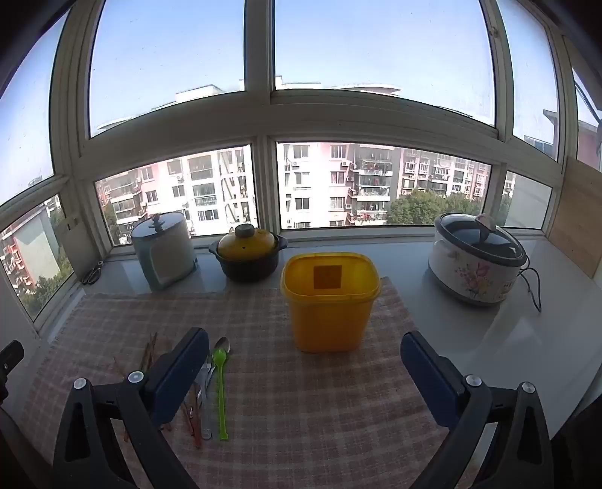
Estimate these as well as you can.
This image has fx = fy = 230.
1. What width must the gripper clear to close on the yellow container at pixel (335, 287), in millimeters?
Roughly 117 mm.
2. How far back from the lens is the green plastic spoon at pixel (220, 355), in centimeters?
Roughly 36.3 cm.
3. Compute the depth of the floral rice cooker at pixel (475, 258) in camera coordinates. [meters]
Roughly 0.386 m.
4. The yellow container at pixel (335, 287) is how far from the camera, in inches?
Roughly 16.7 in.
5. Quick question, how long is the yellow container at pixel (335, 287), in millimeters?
Roughly 168 mm.
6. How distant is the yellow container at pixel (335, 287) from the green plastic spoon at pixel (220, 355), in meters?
Roughly 0.241 m.
